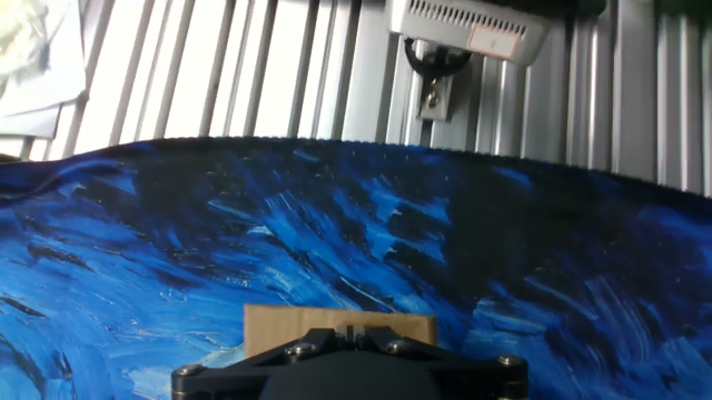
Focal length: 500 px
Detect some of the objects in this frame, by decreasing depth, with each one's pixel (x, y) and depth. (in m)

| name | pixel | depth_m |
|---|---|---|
| white paper | [63, 80] | 0.455 |
| white paper | [41, 123] | 0.446 |

